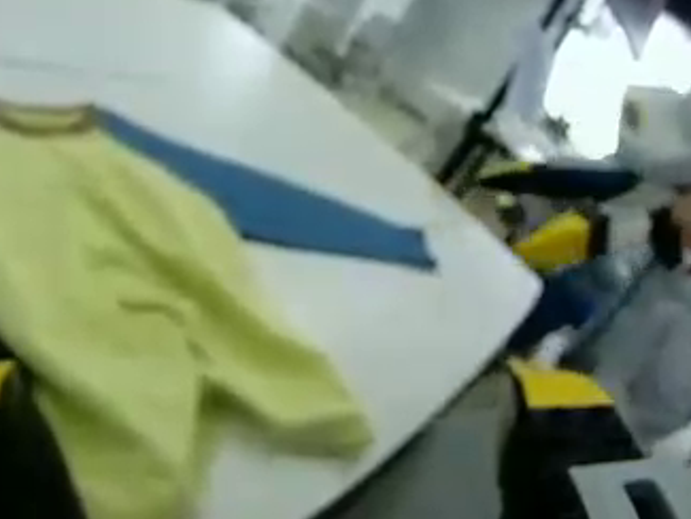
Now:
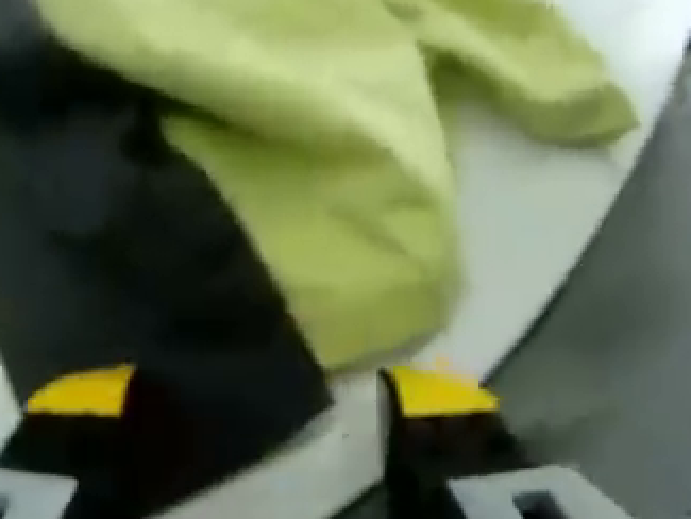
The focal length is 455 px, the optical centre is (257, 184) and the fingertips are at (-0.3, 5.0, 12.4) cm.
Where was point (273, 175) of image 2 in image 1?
[86, 437]
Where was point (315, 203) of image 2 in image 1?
[107, 460]
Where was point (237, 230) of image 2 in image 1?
[60, 460]
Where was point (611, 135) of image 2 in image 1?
[352, 445]
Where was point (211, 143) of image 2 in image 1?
[55, 407]
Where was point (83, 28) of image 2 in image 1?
out of view
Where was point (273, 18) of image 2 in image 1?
[108, 334]
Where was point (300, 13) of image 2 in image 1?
[126, 336]
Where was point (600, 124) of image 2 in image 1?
[341, 439]
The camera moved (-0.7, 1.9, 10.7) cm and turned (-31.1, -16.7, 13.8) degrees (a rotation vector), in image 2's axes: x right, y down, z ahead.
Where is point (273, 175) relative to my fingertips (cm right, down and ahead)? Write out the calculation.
In image 1: (86, 437)
Lens distortion: too large to triangulate
Estimated depth ≈ 13.9 cm
Right of the camera = (x - centre x) × depth / focal length = (273 - 257) × 13.9 / 455 = 0.5 cm
Down from the camera = (y - centre y) × depth / focal length = (175 - 184) × 13.9 / 455 = -0.3 cm
From the fingertips = (right, down, depth) - fingertips = (0.5, -0.3, 13.9) - (-0.3, 5.0, 12.4) = (0.8, -5.3, 1.5) cm
Between the fingers? no
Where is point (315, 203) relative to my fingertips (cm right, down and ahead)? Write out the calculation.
In image 1: (107, 460)
Lens distortion: too large to triangulate
Estimated depth ≈ 13.2 cm
Right of the camera = (x - centre x) × depth / focal length = (315 - 257) × 13.2 / 455 = 1.7 cm
Down from the camera = (y - centre y) × depth / focal length = (203 - 184) × 13.2 / 455 = 0.6 cm
From the fingertips = (right, down, depth) - fingertips = (1.7, 0.6, 13.2) - (-0.3, 5.0, 12.4) = (2.0, -4.4, 0.8) cm
Between the fingers? no
